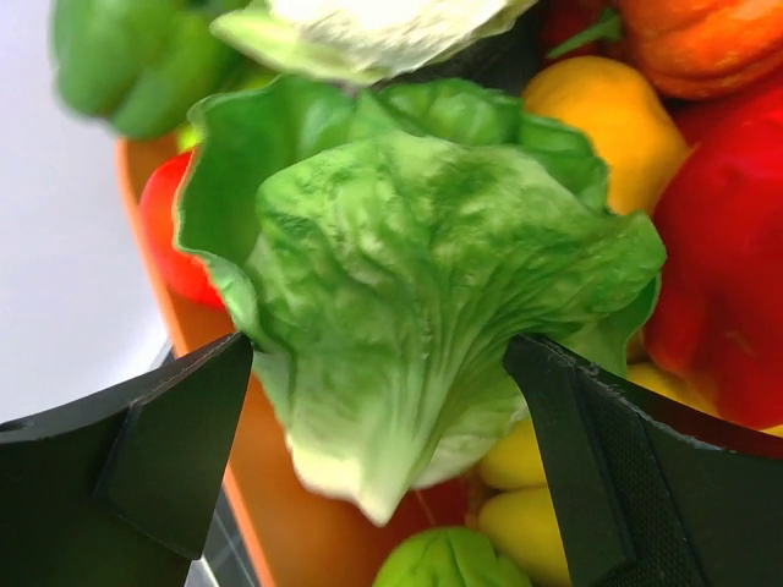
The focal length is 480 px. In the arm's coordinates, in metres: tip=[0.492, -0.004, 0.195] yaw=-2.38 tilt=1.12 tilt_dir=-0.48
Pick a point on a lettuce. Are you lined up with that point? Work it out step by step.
Lettuce: at (382, 232)
Where the gripper would land if lowered vertically: (384, 350)
Gap right in the picture ~ 0.026 m
Gap up in the picture ~ 0.025 m
Picture right, in the arm's axes = (cos(yaw), sin(yaw)) = (cos(-2.38), sin(-2.38)) = (-0.724, -0.690)
Picture up, in the arm's axes = (-sin(yaw), cos(yaw)) = (0.690, -0.724)
Move = gap right * picture right + gap up * picture up = 0.026 * (-0.724, -0.690) + 0.025 * (0.690, -0.724) = (-0.002, -0.036) m
Goal = tip + move = (0.492, -0.004) + (-0.002, -0.036) = (0.490, -0.040) m
Distance to move = sqrt((-0.002)**2 + (-0.036)**2) = 0.036 m
Lined up (within 0.02 m)? 0.036 >= 0.02, so no
